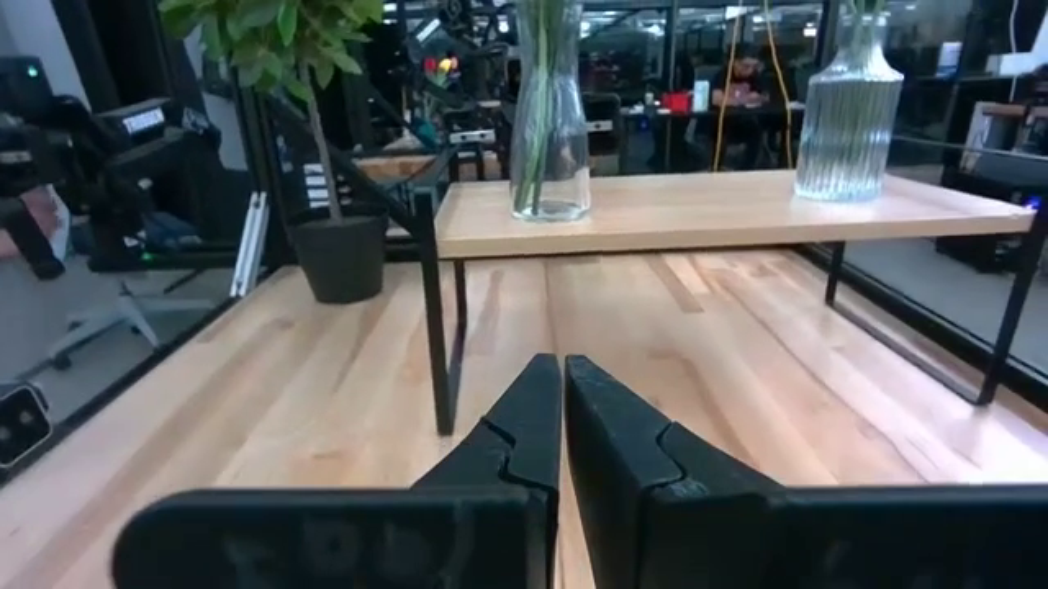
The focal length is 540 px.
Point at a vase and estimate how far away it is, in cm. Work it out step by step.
Location: (547, 148)
Endpoints: (516, 110), (582, 110)
Size in pixels = 582 - 516 = 66 px
Real size ≈ 4.4 cm
Distance from the camera = focal length × real size / size in pixels = 540 × 4.4 / 66 = 36.0 cm
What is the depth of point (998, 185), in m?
2.776
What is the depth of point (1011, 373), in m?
0.408
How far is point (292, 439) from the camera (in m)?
0.385
